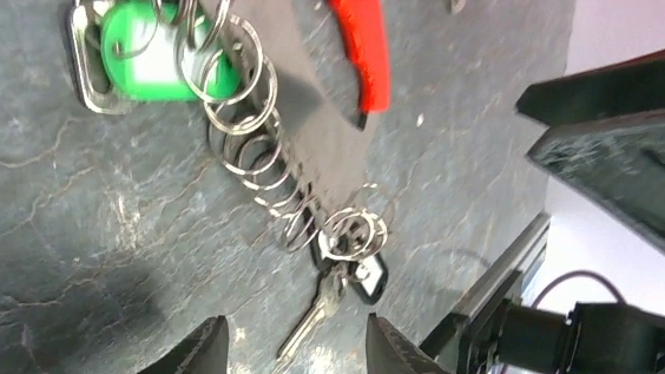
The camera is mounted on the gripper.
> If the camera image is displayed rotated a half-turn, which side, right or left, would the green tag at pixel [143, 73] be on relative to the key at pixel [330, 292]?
right
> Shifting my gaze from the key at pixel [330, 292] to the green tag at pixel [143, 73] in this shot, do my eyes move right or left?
left
